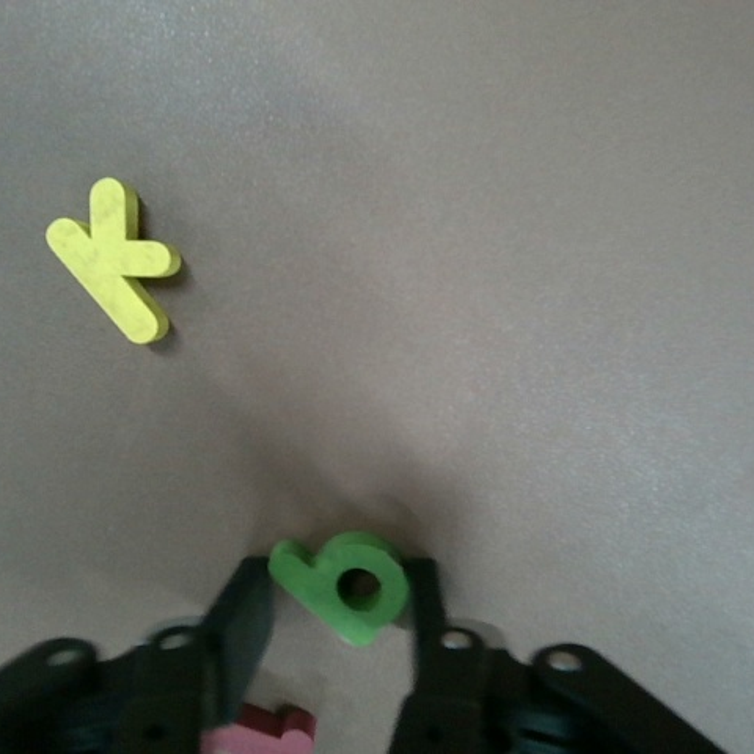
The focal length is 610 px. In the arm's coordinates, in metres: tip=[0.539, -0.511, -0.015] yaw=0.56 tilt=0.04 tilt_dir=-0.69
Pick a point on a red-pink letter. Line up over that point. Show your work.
Red-pink letter: at (266, 732)
Where the gripper would land: (335, 614)
Offset right in the picture: about -0.018 m
Offset up in the picture: about -0.024 m
Picture right, in the arm's axes = (cos(yaw), sin(yaw)) = (cos(0.56), sin(0.56)) = (0.847, 0.531)
Picture up, in the arm's axes = (-sin(yaw), cos(yaw)) = (-0.531, 0.847)
Move = offset right * picture right + offset up * picture up = -0.018 * (0.847, 0.531) + (-0.024) * (-0.531, 0.847) = (-0.003, -0.030) m
Goal = tip + move = (0.539, -0.511) + (-0.003, -0.030) = (0.536, -0.541) m
Length of the move = sqrt((-0.003)^2 + (-0.030)^2) = 0.030 m
Already lined up (within 0.02 m)? 0.030 >= 0.02, so no
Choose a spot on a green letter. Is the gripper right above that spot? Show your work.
Green letter: at (346, 586)
Where the gripper would land: (335, 614)
Offset right in the picture: about 0.004 m
Offset up in the picture: about 0.014 m
Picture right, in the arm's axes = (cos(yaw), sin(yaw)) = (cos(0.56), sin(0.56)) = (0.847, 0.531)
Picture up, in the arm's axes = (-sin(yaw), cos(yaw)) = (-0.531, 0.847)
Move = offset right * picture right + offset up * picture up = 0.004 * (0.847, 0.531) + 0.014 * (-0.531, 0.847) = (-0.004, 0.014) m
Goal = tip + move = (0.539, -0.511) + (-0.004, 0.014) = (0.535, -0.497) m
Length of the move = sqrt((-0.004)^2 + 0.014^2) = 0.015 m
Lined up (within 0.02 m)? 0.015 < 0.02, so yes
